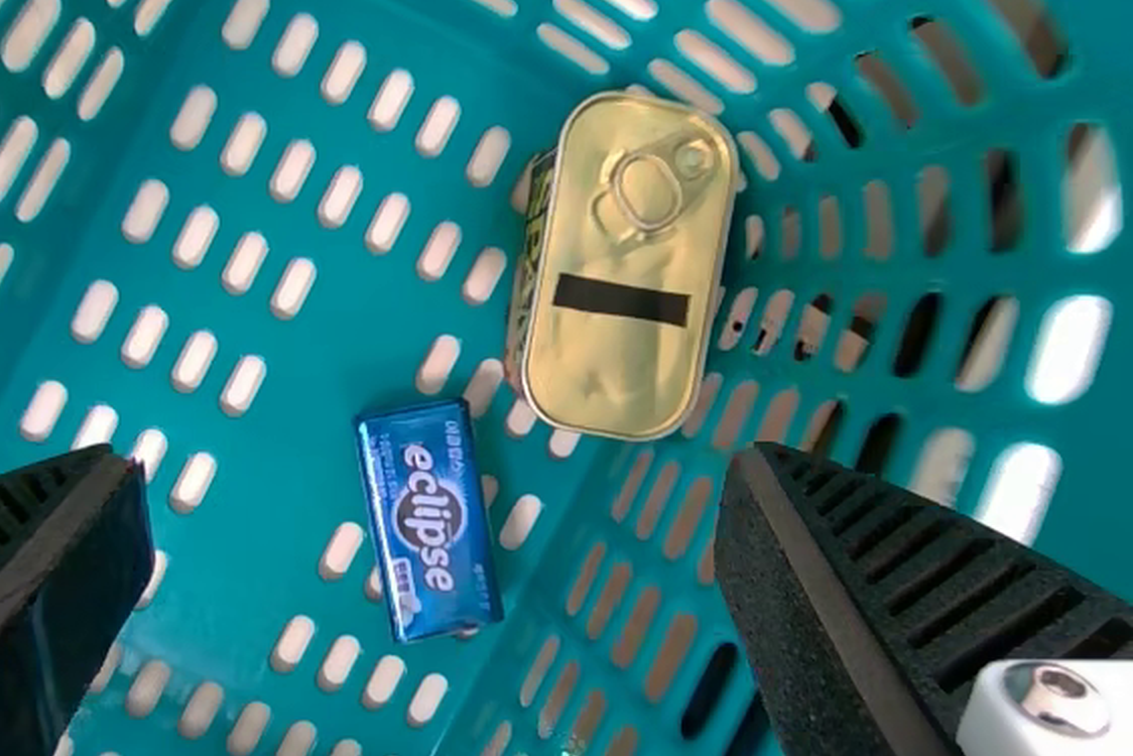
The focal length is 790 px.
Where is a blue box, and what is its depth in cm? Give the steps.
Pixel: (432, 531)
Edge pixels: (409, 411), (449, 631)
Span in the image = sqrt((449 - 409)^2 + (631 - 411)^2) = 224 px
Real span ≈ 7.6 cm
Depth = focal length * real span / span in the image = 790 * 7.6 / 224 = 26.8 cm
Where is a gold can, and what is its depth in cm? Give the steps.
Pixel: (634, 188)
Edge pixels: (587, 432), (649, 97)
Span in the image = sqrt((649 - 587)^2 + (432 - 97)^2) = 341 px
Real span ≈ 10.2 cm
Depth = focal length * real span / span in the image = 790 * 10.2 / 341 = 23.6 cm
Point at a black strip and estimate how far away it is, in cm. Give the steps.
Pixel: (597, 297)
Edge pixels: (557, 289), (686, 312)
Span in the image = sqrt((686 - 557)^2 + (312 - 289)^2) = 131 px
Real span ≈ 4.1 cm
Depth = focal length * real span / span in the image = 790 * 4.1 / 131 = 24.7 cm
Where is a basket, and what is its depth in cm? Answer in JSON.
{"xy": [180, 182], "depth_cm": 26.0}
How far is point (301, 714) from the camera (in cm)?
28.4
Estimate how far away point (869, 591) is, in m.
0.083
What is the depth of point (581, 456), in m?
0.292
